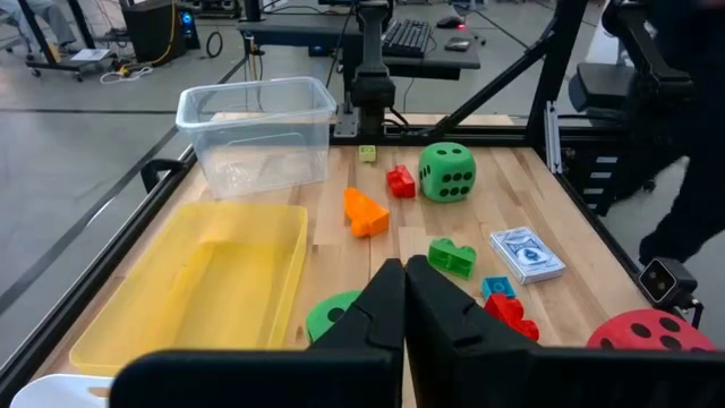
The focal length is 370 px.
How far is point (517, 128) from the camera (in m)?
0.825
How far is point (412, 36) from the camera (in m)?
1.224
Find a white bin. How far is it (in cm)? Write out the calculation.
Pixel: (255, 124)
Edges: (192, 144), (329, 130)
Apparent span = √((329 - 192)² + (144 - 130)²) = 138 px
Actual span ≈ 21.9 cm
Depth = focal length · actual span / apparent span = 370 · 21.9 / 138 = 58.7 cm
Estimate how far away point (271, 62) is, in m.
3.544
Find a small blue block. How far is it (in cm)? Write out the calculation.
Pixel: (496, 285)
Edges: (481, 289), (511, 286)
Apparent span = √((511 - 481)² + (289 - 286)²) = 30 px
Actual span ≈ 3.7 cm
Depth = focal length · actual span / apparent span = 370 · 3.7 / 30 = 45.6 cm
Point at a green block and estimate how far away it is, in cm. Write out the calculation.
Pixel: (451, 258)
Edges: (429, 250), (473, 264)
Apparent span = √((473 - 429)² + (264 - 250)²) = 46 px
Actual span ≈ 6.2 cm
Depth = focal length · actual span / apparent span = 370 · 6.2 / 46 = 49.9 cm
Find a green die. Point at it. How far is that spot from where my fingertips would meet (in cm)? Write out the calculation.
Where the fingertips would meet: at (399, 271), depth ≈ 11.0 cm
Green die: at (446, 164), depth ≈ 59.5 cm
Ahead = object depth - fingertip depth = 59.5 - 11.0 = 48.5 cm
Right of the fingertips ≈ 12.2 cm
Down from the fingertips ≈ -8.8 cm
Distance = √(ahead² + right² + down²) = √(48.5² + 12.2² + (-8.8)²) = 50.8 cm
